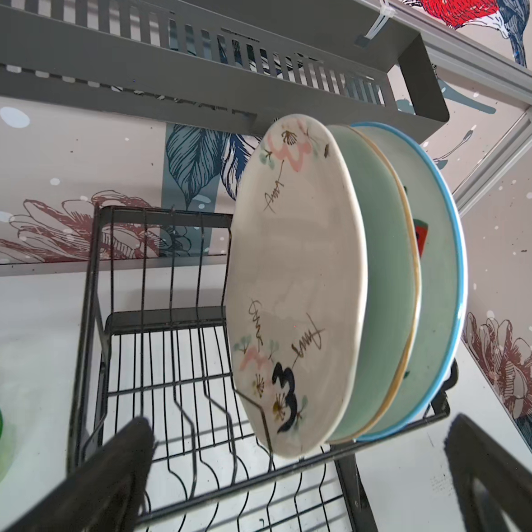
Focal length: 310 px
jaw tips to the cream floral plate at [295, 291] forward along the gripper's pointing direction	103 millimetres
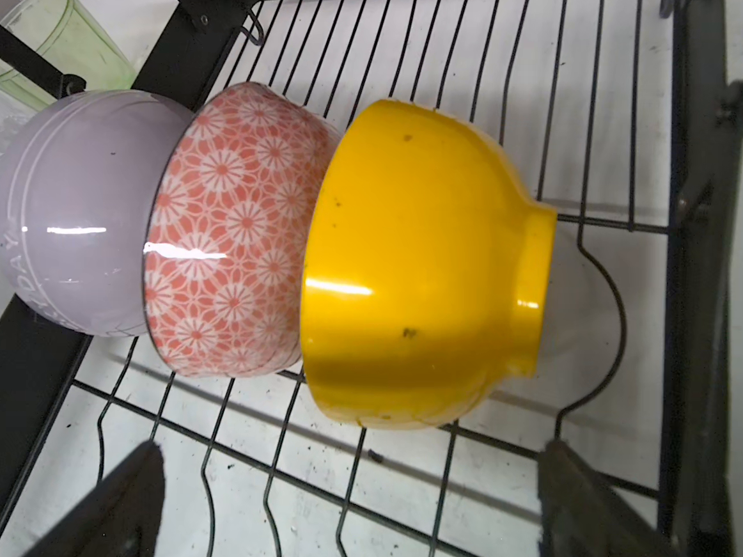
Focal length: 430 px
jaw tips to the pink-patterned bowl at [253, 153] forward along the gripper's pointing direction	73 millimetres
